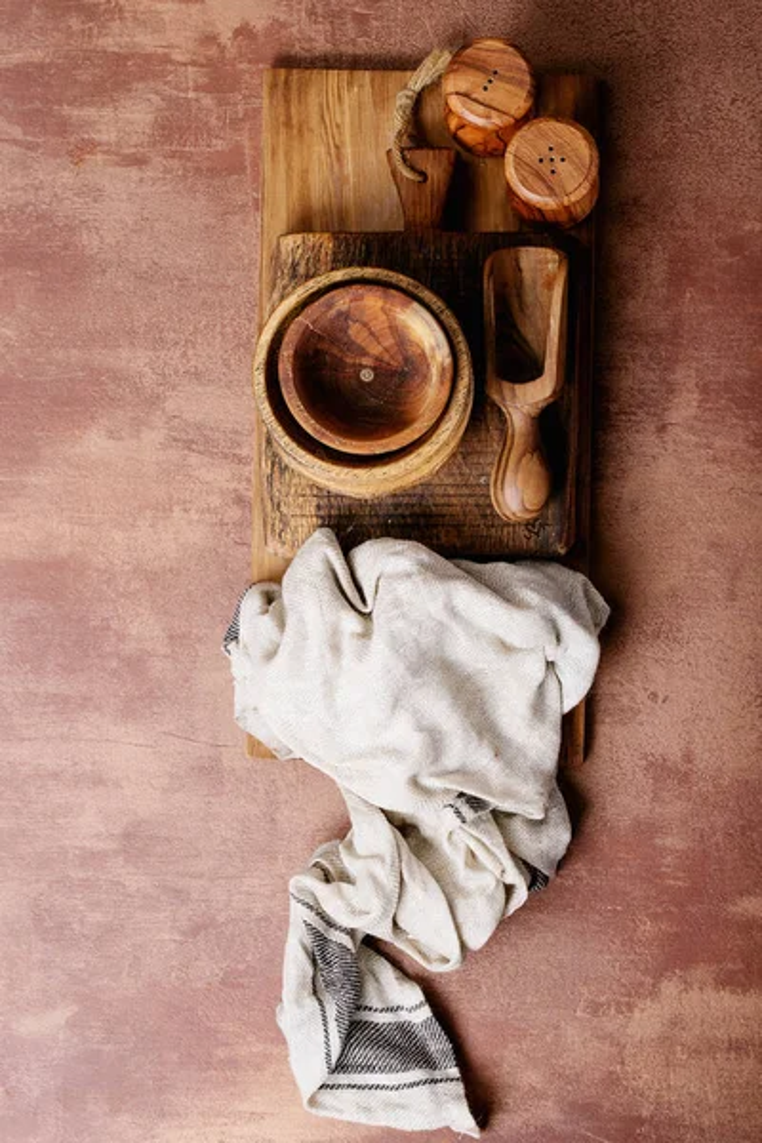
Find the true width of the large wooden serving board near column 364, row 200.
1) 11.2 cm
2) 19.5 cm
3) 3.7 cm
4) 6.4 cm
2
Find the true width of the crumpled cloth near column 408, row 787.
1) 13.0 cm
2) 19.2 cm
2
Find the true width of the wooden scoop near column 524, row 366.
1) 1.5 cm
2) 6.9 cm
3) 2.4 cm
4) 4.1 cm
4
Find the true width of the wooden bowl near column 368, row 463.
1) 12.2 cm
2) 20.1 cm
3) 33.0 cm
1
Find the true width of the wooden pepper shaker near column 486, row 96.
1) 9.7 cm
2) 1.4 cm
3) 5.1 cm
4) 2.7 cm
3
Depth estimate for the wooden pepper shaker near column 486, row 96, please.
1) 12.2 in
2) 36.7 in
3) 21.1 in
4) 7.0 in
2
